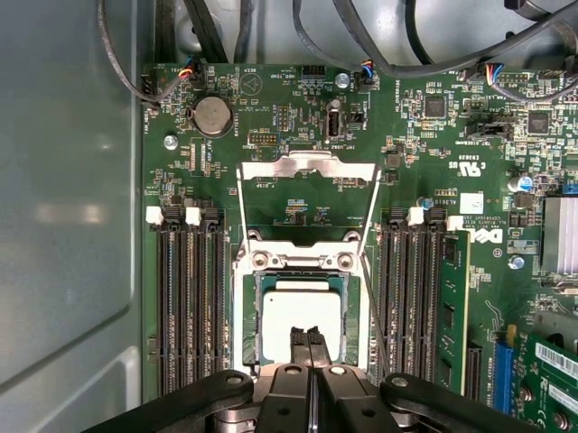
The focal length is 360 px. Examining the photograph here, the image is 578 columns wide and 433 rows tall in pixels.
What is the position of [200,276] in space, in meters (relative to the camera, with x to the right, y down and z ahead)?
(-0.049, 0.030, 0.202)

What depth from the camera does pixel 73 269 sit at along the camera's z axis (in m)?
0.144

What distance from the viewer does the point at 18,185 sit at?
0.372 feet

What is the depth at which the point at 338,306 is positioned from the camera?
0.196 m

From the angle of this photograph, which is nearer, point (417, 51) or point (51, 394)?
point (51, 394)

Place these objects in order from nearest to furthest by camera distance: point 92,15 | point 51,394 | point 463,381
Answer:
point 51,394, point 92,15, point 463,381

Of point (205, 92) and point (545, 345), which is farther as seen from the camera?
point (205, 92)

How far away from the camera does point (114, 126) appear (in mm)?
176

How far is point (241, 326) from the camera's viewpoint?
0.204 metres

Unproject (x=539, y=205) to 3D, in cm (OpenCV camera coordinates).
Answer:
(14.4, -1.0, 20.2)

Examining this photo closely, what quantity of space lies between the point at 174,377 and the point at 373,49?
0.669ft

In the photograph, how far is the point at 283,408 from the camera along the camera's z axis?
0.301 ft

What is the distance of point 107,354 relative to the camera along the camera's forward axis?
0.564ft

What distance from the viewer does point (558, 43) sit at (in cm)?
21.2

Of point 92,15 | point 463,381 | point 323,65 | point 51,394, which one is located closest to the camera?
point 51,394

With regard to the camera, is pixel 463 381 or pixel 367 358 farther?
pixel 367 358

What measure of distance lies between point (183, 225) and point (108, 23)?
4.09 inches

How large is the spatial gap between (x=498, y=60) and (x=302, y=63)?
0.385 feet

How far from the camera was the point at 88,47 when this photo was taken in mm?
151

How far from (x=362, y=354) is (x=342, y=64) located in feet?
0.521

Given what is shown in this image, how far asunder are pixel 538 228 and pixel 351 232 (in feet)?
0.353

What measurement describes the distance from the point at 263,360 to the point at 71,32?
178 millimetres

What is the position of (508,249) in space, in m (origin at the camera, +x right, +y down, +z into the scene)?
(0.127, 0.015, 0.204)
